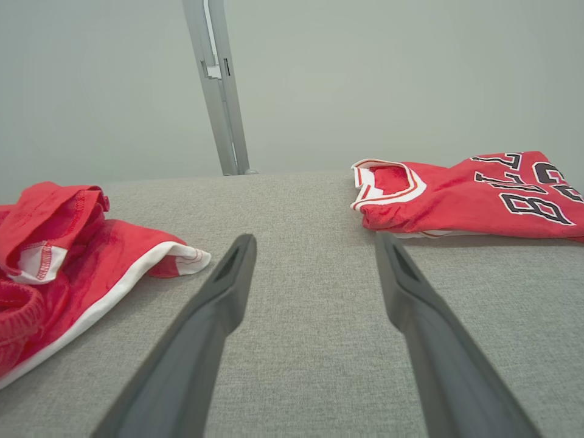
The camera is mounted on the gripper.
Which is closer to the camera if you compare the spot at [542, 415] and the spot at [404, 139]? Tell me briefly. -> The spot at [542, 415], by the look of it.
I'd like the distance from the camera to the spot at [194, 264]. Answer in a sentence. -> The depth is 270 millimetres.
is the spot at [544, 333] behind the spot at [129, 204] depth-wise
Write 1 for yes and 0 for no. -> 0
